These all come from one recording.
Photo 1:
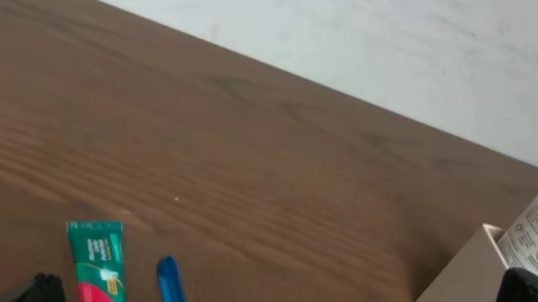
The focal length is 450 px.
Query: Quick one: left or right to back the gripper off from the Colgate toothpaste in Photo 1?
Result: Right
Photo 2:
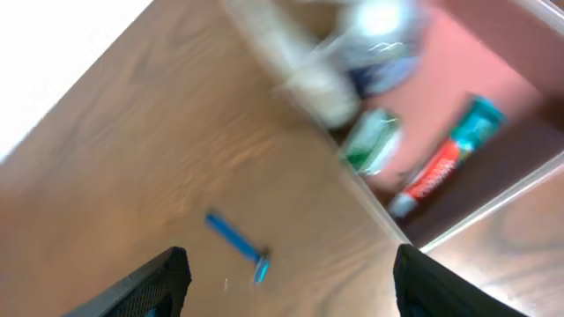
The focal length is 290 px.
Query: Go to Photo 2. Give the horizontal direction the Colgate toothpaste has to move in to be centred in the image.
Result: Left
